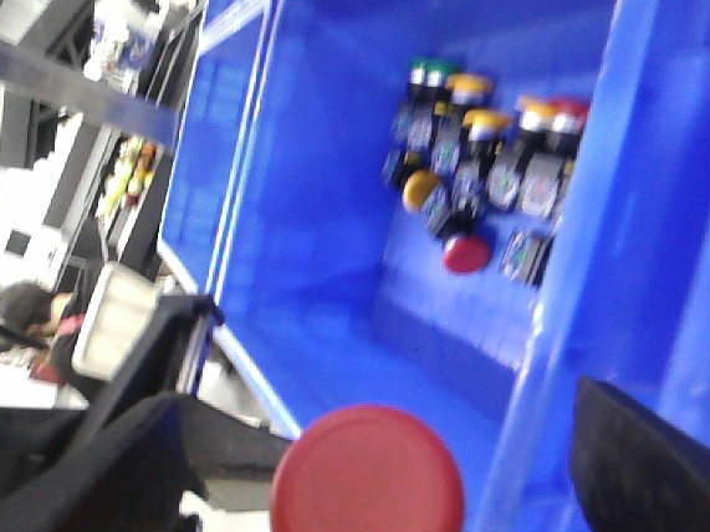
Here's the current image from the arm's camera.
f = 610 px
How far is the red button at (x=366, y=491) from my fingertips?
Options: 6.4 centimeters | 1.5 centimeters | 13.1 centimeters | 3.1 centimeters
1.5 centimeters
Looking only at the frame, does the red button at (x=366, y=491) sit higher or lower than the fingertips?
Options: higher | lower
lower
